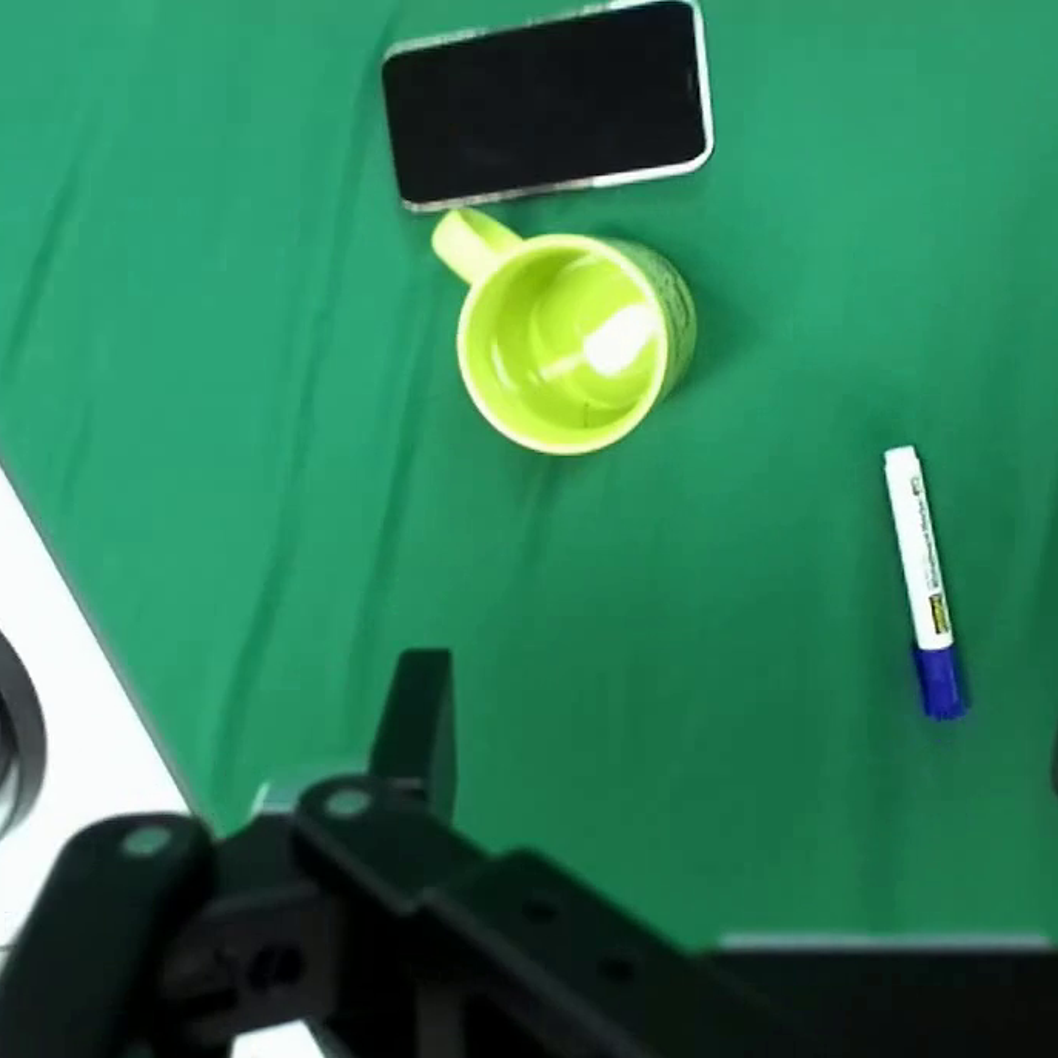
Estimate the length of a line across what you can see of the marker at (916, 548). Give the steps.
True size ≈ 13.0 cm
Edges: (899, 446), (946, 720)
Size in the image = sqrt((946 - 899)^2 + (720 - 446)^2) = 278 px
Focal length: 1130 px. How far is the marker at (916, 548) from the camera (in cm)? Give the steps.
Depth = focal length * true size / size in the image = 1130 * 13.0 / 278 = 52.8 cm
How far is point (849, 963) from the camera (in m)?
0.10
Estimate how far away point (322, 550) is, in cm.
60.9
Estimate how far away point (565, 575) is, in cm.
57.6
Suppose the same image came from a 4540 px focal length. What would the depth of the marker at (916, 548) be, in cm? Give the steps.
Depth = focal length * true size / size in the image = 4540 * 13.0 / 278 = 212.3 cm
